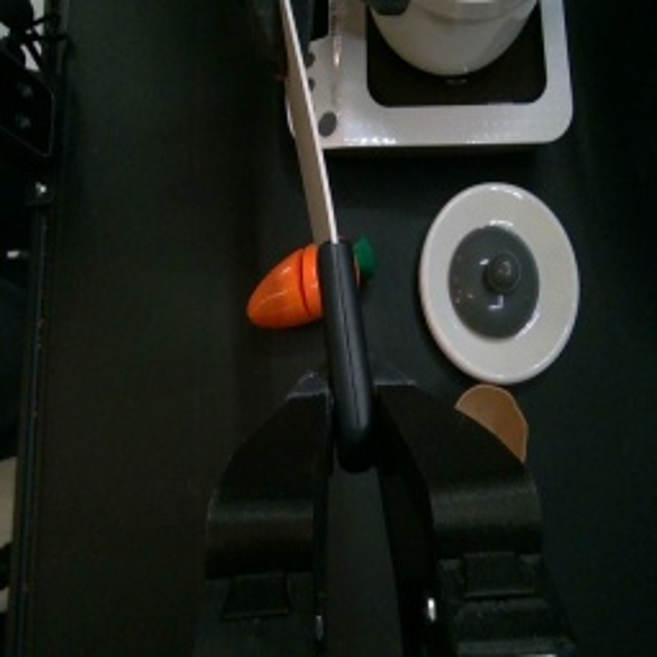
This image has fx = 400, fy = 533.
[request] Tell me how far into the scene point 463,560 sits, measured from the camera. Report lengths in mm. Number only.
[reply] 72
[request] Order point 273,481 and point 619,124 by distance to the camera: which is closest?
[reply] point 273,481
[request] Is point 257,68 located more distant from the camera compared to the white plate at 506,281?
[reply] yes
